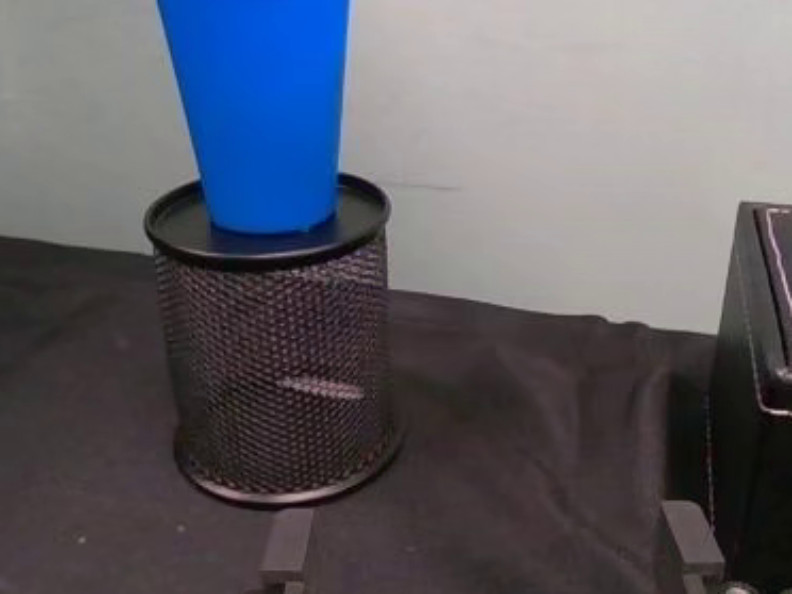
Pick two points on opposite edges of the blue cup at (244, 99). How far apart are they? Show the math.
Actual span ≈ 4.9 cm
Edges: (182, 99), (341, 99)
Span in pixels = 341 - 182 = 159 px
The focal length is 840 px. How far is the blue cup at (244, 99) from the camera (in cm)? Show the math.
Depth = focal length * actual span / span in pixels = 840 * 4.9 / 159 = 25.9 cm
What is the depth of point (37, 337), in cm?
40.2
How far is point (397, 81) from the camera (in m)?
0.72
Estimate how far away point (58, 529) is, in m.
0.28
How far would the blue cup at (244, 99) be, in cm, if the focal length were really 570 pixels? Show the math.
Depth = focal length * actual span / span in pixels = 570 * 4.9 / 159 = 17.6 cm
